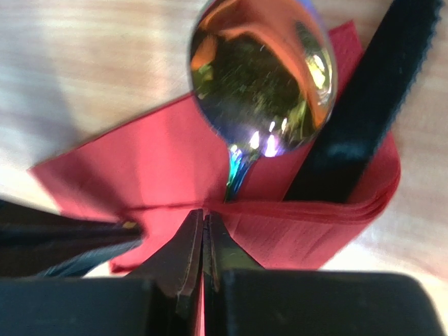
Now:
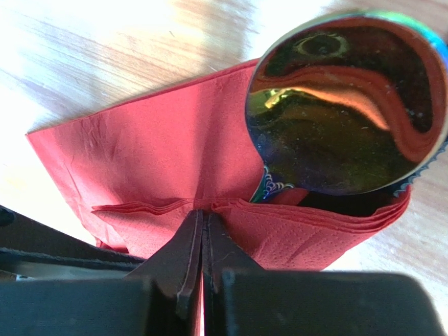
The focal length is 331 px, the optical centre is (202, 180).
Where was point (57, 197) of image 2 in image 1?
hidden
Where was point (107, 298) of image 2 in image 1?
on the gripper
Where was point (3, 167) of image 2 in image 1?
hidden
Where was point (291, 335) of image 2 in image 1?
on the gripper
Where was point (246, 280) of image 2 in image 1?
on the gripper
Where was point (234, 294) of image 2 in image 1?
on the gripper
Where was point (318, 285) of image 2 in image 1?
on the gripper
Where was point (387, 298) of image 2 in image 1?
on the gripper
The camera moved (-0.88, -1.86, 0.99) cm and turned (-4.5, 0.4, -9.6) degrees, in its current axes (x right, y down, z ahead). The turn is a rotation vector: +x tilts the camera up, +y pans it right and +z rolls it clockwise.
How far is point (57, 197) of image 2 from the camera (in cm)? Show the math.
Same point in image 1: hidden, so can't triangulate
Depth by eye ≈ 24.0 cm
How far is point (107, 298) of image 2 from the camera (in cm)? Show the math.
Same point in image 1: it moves with the camera, so can't triangulate
Depth by eye ≈ 3.3 cm
